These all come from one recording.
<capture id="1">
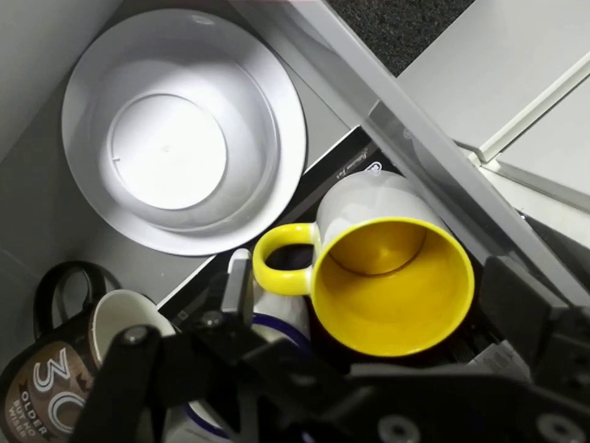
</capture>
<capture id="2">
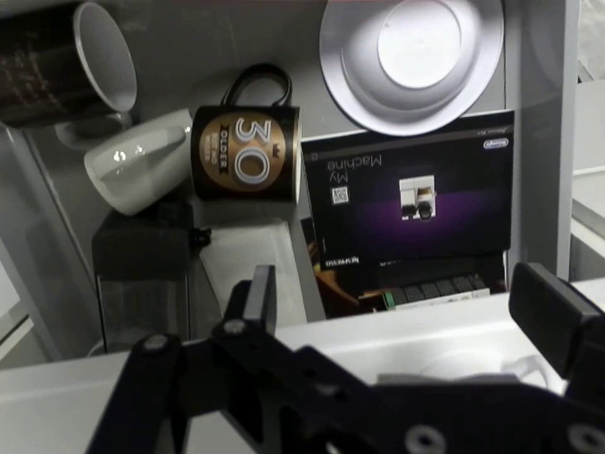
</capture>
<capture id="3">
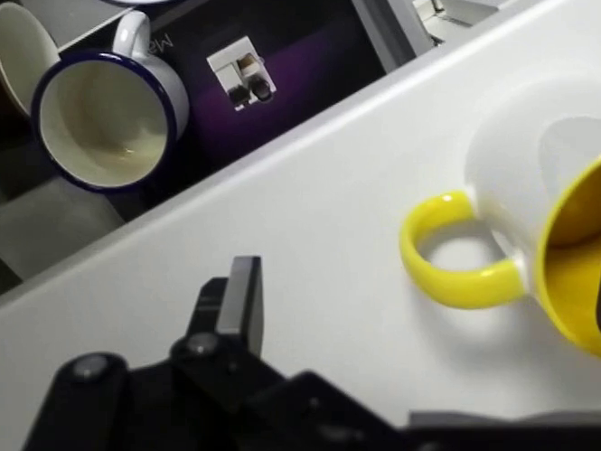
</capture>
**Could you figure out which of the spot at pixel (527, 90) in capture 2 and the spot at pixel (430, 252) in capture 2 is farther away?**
spot at pixel (430, 252) in capture 2

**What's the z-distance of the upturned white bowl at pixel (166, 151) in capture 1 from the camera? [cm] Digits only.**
24.7

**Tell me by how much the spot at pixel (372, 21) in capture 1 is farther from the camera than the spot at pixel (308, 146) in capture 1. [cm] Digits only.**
63.0

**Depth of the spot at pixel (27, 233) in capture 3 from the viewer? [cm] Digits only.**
47.9

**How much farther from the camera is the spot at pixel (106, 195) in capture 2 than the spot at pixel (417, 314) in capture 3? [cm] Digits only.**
7.8

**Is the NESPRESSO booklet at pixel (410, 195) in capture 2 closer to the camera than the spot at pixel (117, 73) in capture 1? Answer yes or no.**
No

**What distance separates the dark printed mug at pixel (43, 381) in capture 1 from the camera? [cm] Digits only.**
25.9

